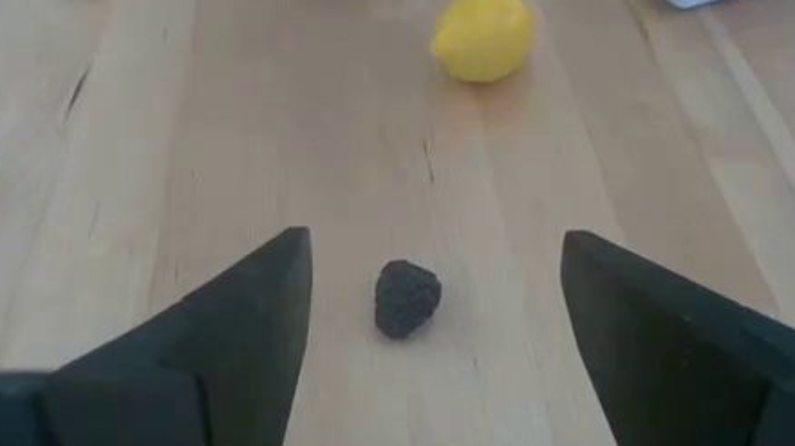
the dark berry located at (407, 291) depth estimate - 20.9 centimetres
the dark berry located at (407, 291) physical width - 2.2 centimetres
